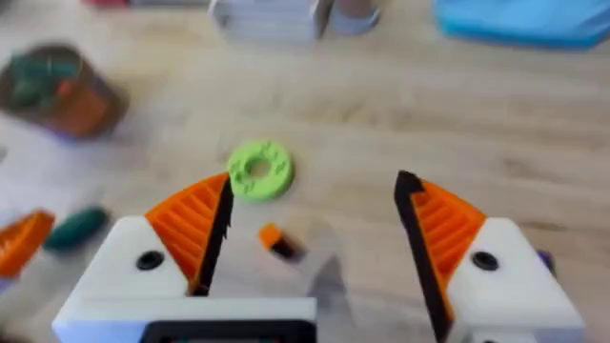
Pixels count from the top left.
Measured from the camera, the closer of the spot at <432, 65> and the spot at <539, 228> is the spot at <539, 228>.
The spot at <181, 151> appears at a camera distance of fifty-one centimetres.
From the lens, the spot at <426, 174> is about forty-four centimetres away.
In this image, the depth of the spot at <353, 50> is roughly fifty-five centimetres.
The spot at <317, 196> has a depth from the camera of forty-five centimetres.
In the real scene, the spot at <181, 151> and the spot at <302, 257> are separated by twenty-four centimetres, point to point.
